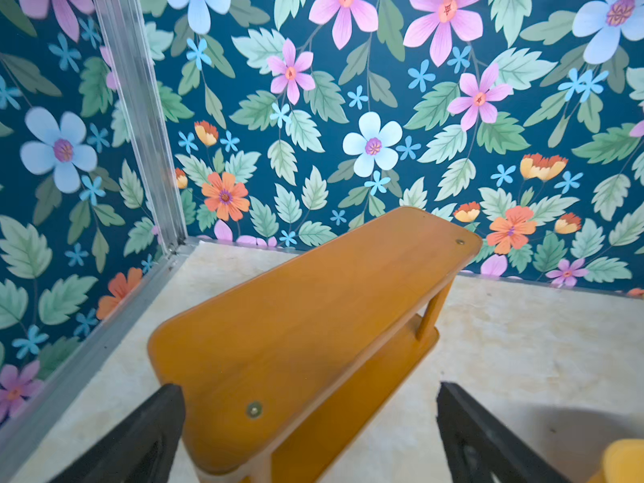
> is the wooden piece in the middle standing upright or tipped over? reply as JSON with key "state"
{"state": "upright"}
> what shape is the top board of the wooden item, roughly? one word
rectangular
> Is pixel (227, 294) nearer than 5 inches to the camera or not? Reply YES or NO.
NO
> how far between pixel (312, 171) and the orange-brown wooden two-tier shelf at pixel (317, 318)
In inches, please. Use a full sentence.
The direct distance between pixel (312, 171) and the orange-brown wooden two-tier shelf at pixel (317, 318) works out to 11.6 inches.
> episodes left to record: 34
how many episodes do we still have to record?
34 episodes left
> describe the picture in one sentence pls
An orange-brown wooden two-level stand sits on a pale mottled surface between dark gripper fingers, with teal floral-patterned walls behind it and a bit of a yellow object at the lower right.
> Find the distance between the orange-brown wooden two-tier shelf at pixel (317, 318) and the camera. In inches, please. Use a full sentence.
Judging by eye, the orange-brown wooden two-tier shelf at pixel (317, 318) is 7.1 inches from the camera.
